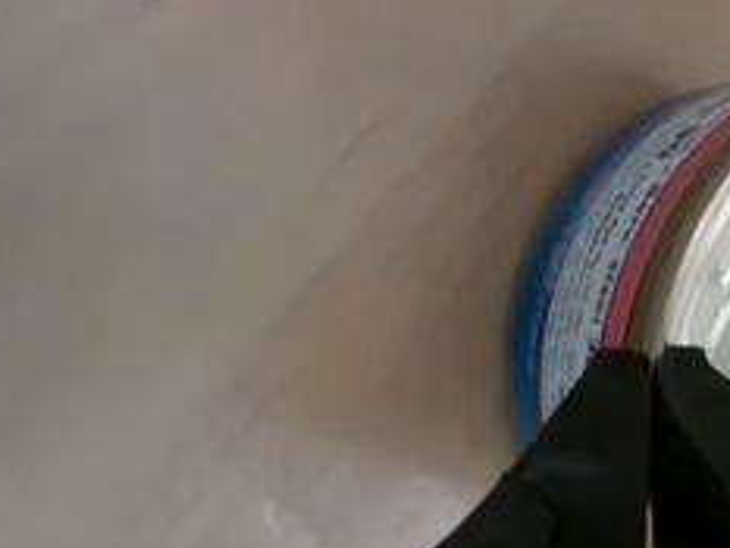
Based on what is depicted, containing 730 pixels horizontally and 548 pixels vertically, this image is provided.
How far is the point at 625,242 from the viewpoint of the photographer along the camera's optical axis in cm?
11.8

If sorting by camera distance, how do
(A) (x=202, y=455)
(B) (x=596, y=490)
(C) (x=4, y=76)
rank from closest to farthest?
1. (B) (x=596, y=490)
2. (C) (x=4, y=76)
3. (A) (x=202, y=455)

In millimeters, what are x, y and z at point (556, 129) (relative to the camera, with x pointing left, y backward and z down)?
(-28, -144, -21)

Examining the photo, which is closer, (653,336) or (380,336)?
(653,336)

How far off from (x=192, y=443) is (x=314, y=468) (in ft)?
0.058

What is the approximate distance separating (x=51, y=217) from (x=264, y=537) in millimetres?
48

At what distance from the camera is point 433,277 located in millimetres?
136

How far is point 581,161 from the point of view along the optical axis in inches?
5.80

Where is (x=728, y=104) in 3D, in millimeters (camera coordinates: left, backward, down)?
(-46, -123, -22)

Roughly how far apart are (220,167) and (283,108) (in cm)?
1.0

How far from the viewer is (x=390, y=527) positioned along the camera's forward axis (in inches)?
5.56

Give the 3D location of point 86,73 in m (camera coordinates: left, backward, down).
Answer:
(0.027, -0.106, -0.020)

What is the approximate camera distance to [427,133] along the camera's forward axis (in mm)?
131

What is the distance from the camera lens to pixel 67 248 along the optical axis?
0.109 m

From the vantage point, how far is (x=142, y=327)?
0.115 metres

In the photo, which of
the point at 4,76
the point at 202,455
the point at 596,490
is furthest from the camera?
the point at 202,455

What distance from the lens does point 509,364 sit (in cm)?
14.8

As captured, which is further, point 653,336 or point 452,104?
point 452,104

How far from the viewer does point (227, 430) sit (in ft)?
0.406

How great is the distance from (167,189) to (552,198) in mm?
58

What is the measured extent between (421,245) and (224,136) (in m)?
0.032
